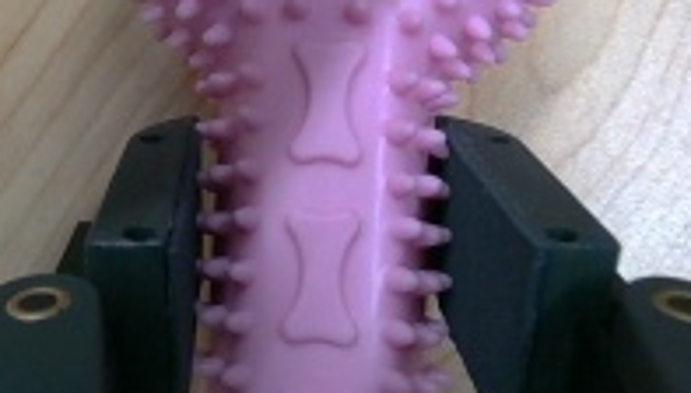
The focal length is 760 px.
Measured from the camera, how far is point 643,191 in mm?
129

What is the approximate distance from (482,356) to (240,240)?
29 mm

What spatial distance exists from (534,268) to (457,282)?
0.017 meters

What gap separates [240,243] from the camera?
85 mm

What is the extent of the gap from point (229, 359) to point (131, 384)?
11mm

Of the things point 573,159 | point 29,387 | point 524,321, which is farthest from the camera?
point 573,159

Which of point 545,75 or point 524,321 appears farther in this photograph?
point 545,75

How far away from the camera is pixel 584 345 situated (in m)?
0.079

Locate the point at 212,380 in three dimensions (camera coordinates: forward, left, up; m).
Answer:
(0.083, 0.015, -0.020)

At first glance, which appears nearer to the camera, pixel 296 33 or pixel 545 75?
pixel 296 33

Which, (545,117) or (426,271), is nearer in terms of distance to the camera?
(426,271)

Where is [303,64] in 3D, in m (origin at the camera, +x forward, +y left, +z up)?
(0.087, 0.005, 0.015)

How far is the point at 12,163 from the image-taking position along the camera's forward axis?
122mm

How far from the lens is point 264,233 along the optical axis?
84 millimetres

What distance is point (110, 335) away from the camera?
0.073 meters

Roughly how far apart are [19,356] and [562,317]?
50 millimetres

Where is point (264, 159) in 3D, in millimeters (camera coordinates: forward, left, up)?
(85, 9, 4)

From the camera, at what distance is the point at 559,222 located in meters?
0.079

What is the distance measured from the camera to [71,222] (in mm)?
122

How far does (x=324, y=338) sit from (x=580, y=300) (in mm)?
26

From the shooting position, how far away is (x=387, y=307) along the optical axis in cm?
8.5

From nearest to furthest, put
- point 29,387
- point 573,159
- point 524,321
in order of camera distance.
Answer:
point 29,387, point 524,321, point 573,159

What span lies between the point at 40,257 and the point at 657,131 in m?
0.103
